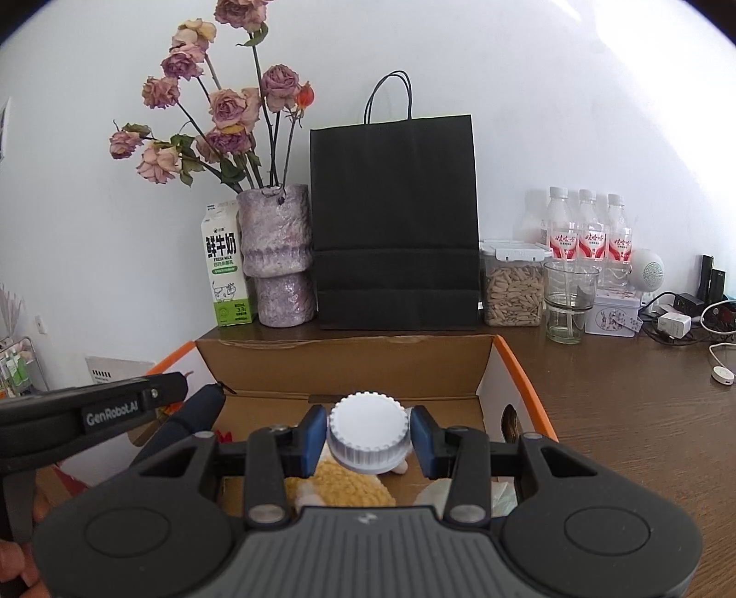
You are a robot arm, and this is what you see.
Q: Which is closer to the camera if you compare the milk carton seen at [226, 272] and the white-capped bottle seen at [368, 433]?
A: The white-capped bottle
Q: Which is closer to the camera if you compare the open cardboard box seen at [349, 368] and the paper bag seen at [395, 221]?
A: The open cardboard box
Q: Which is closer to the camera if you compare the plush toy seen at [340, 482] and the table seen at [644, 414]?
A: The plush toy
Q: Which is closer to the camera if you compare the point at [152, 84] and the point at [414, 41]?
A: The point at [152, 84]
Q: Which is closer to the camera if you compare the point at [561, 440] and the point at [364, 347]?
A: The point at [561, 440]
